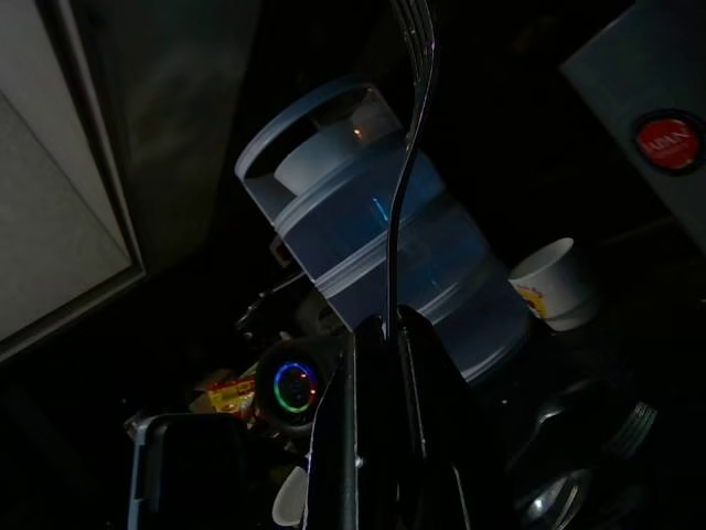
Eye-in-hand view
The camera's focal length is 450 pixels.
Q1. I'm trying to figure out how much farther back the spot at pixel (498, 391) is than the spot at pixel (612, 343). Any idea (meters)?
A1. 0.069 metres.

Q2. camera to the spot at pixel (484, 373) distance pls
(in meters)
A2. Estimated at 0.517 metres.

Q3. The spot at pixel (627, 103) is how far from the spot at pixel (498, 391) (meters)?
A3. It comes to 0.326 metres.

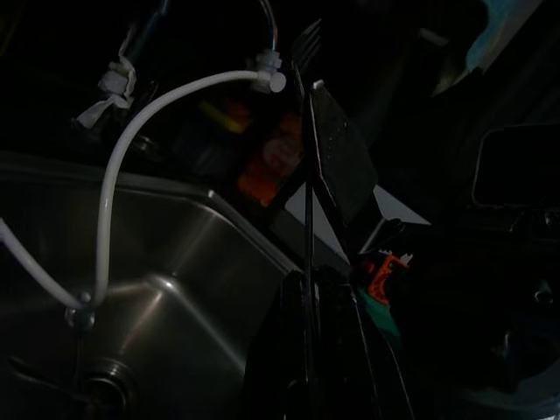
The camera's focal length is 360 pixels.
Q4. I'm trying to figure out how much farther back the spot at pixel (271, 192) is than the spot at pixel (194, 338). Any idea (meters)?
A4. 0.137 metres.

Q5. camera to the spot at pixel (232, 353) distance pls
(in meters)
A5. Estimated at 0.603 metres.

Q6. The spot at pixel (194, 338) is how far from the spot at pixel (160, 234) (meters)?
A6. It comes to 0.184 metres.

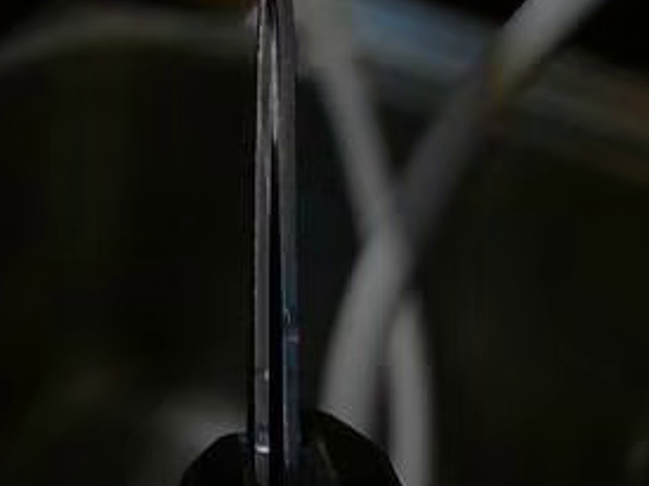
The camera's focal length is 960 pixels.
Q7. I'm trying to figure out how much farther back the spot at pixel (105, 180) is than the spot at pixel (501, 46). Any idea (meters)?
A7. 0.130 metres.

Q8. camera to the spot at pixel (38, 163) distance pls
(in meters)
A8. Estimated at 0.308 metres.

Q9. The spot at pixel (390, 5) is how far from the spot at pixel (38, 163) (meters)?
A9. It comes to 0.125 metres.

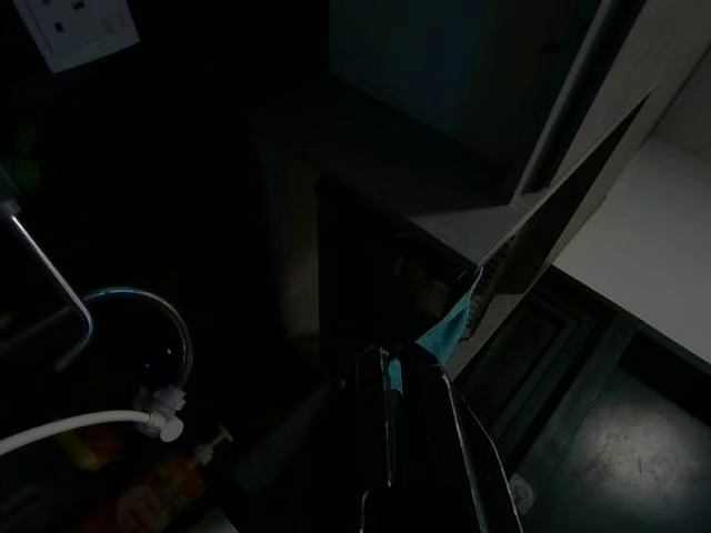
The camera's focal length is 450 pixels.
Q10. camera to the spot at pixel (573, 139) distance pls
(in meters)
A10. Estimated at 0.345 metres.

Q11. The spot at pixel (573, 139) is how far from the spot at pixel (510, 434) (meters)?
A11. It comes to 0.784 metres.

